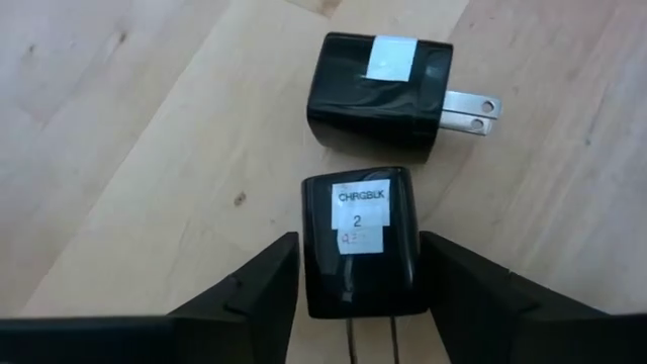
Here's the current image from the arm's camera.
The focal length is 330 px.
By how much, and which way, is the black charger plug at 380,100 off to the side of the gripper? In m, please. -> Right by 0.005 m.
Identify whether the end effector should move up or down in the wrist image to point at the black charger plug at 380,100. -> Up.
